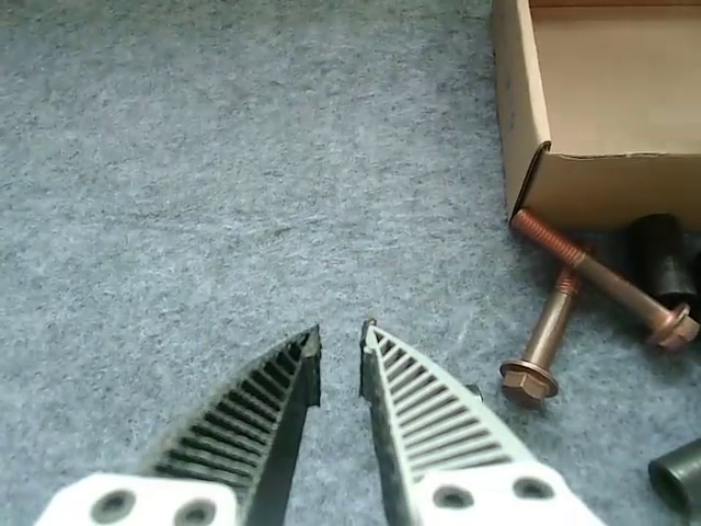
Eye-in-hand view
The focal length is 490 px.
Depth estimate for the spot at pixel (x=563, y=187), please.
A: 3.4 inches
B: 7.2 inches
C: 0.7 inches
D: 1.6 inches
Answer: B: 7.2 inches
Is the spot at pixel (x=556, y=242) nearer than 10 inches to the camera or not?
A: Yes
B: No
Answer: A: Yes
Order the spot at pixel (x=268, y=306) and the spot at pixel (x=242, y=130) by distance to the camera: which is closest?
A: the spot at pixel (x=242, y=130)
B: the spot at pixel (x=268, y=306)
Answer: B: the spot at pixel (x=268, y=306)
